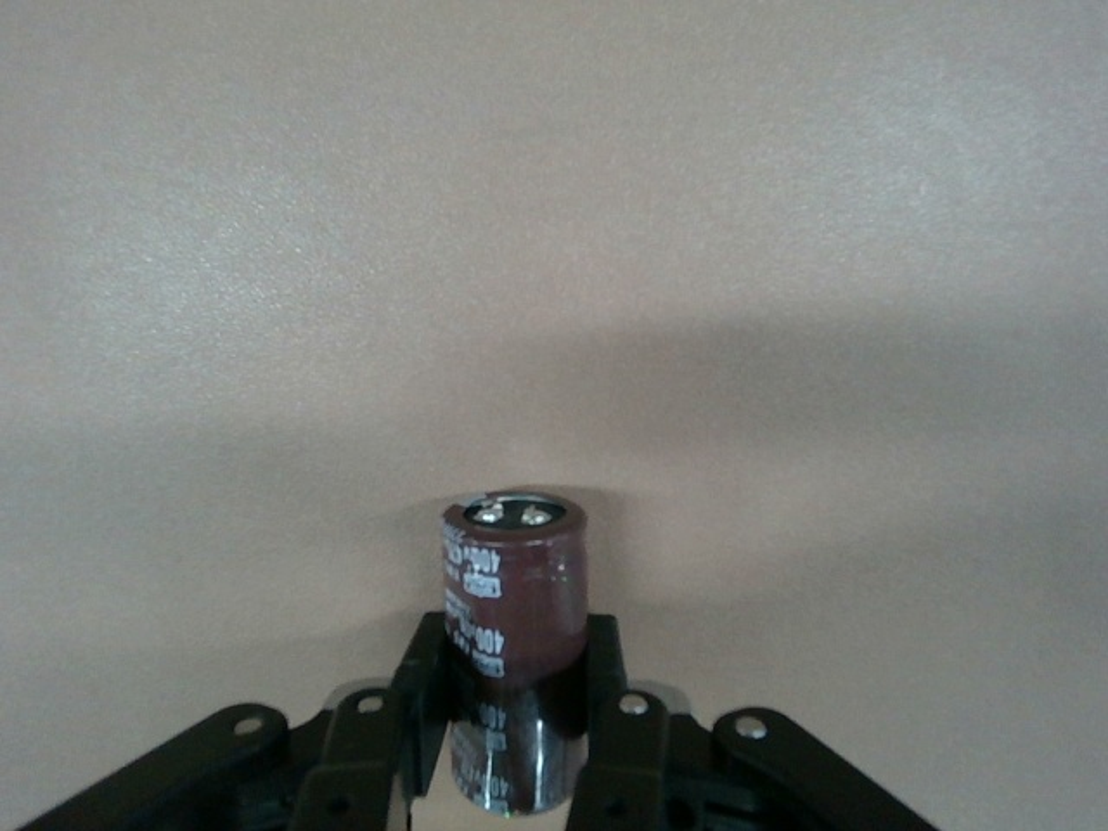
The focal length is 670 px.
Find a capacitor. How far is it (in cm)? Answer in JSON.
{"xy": [513, 546], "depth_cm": 12.9}
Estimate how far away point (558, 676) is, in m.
0.136
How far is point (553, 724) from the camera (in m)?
0.136
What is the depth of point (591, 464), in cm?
16.1
